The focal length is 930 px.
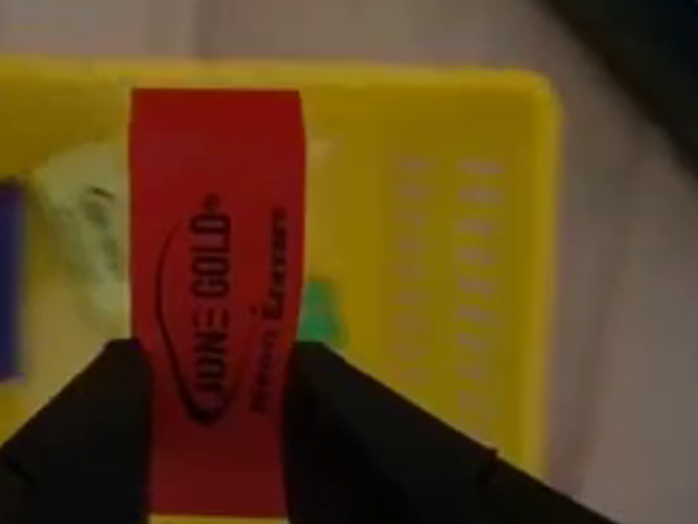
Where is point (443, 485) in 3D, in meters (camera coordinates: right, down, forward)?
(0.007, 0.017, 0.073)

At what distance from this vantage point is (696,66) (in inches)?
10.01

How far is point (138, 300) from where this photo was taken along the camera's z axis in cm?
9.9

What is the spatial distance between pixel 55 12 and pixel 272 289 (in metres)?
0.154

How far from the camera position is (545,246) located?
0.221 meters

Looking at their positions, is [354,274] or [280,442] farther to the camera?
[354,274]

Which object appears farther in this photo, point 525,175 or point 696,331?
point 696,331

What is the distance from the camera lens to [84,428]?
0.253ft

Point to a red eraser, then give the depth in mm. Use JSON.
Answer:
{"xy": [217, 226], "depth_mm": 99}

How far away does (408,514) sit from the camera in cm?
7.2

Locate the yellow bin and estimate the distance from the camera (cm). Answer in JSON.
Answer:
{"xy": [460, 226], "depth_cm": 23.9}

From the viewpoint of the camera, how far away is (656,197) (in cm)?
30.5

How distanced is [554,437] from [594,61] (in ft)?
0.373

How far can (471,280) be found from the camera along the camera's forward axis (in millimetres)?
238

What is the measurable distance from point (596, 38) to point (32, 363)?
0.177m

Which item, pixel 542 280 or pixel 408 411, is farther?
pixel 542 280

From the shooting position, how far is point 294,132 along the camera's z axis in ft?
0.328

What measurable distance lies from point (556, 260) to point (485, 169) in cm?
7.4

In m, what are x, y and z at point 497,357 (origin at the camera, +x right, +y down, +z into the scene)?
(0.033, 0.022, 0.231)
